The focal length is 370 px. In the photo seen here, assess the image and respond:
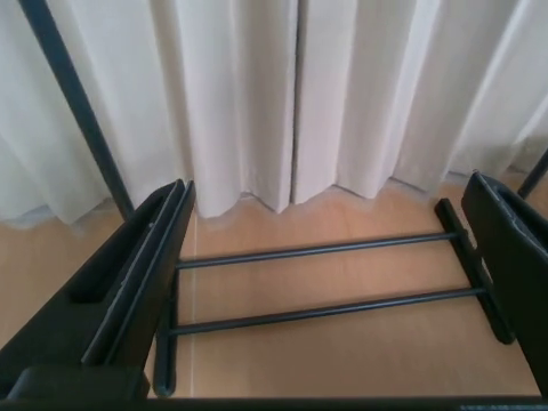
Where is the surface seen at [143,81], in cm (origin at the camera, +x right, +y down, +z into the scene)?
(-25.2, -24.0, 74.0)

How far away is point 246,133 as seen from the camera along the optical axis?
87.3 cm

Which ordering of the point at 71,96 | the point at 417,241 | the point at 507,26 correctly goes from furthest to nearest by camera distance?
1. the point at 417,241
2. the point at 507,26
3. the point at 71,96

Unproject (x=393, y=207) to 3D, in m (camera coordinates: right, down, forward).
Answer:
(0.346, 0.004, 1.066)

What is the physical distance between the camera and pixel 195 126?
2.524 feet

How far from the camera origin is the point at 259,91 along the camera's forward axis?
762 millimetres

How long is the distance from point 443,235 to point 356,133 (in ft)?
1.21

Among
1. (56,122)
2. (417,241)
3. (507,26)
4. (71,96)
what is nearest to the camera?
(71,96)

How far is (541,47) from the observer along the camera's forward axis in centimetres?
77.7

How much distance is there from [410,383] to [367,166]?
0.52 meters

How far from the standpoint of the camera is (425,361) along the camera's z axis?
782 millimetres

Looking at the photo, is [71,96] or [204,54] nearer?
[71,96]

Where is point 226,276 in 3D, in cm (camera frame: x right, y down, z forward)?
(-11.6, 17.5, 93.1)

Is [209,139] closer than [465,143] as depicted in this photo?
Yes

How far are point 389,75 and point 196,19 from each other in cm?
38.8

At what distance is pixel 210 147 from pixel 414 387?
0.67 meters

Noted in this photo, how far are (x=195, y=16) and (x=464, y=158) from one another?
835 millimetres

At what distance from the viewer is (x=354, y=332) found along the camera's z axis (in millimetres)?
828

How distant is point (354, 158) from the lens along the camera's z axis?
0.96 meters

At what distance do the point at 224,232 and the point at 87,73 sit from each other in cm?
48.8

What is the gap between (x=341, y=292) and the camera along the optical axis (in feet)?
2.93

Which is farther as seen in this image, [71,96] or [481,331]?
[481,331]

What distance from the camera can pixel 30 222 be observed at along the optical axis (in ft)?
3.45
